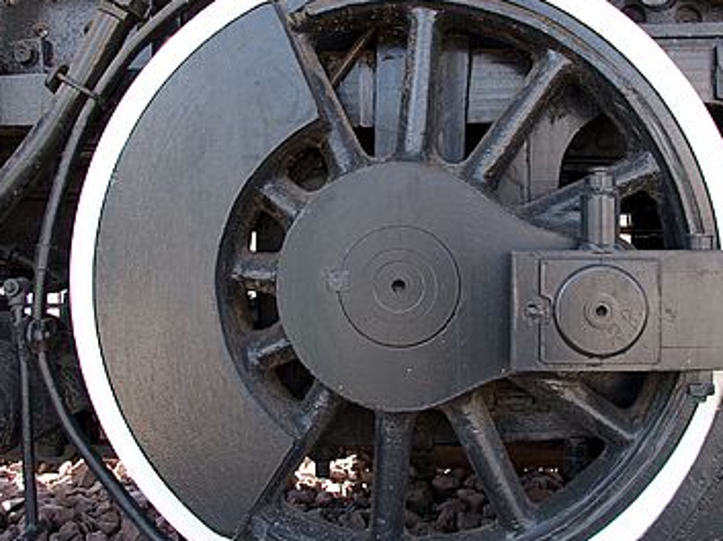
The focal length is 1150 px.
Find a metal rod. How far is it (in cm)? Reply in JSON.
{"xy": [25, 402], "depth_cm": 252.0}
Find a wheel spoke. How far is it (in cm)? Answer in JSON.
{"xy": [418, 85], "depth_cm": 237.2}
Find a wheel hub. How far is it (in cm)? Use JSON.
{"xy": [402, 285], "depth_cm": 224.9}
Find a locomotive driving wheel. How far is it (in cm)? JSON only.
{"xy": [392, 273], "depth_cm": 225.0}
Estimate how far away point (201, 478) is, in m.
2.314
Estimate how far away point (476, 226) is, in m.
2.276
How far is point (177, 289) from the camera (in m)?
2.308
